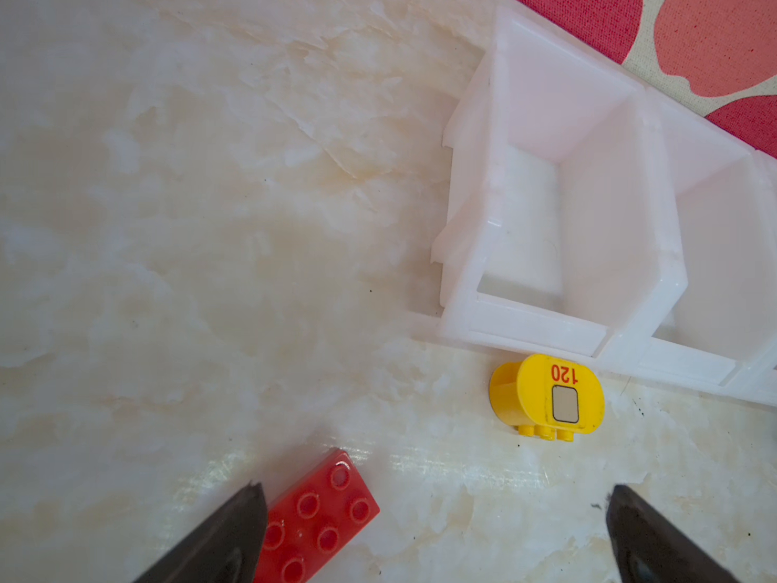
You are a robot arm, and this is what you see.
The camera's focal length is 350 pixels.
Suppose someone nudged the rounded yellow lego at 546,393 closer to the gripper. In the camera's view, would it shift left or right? Left
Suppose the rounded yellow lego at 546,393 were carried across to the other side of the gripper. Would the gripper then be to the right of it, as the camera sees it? Yes
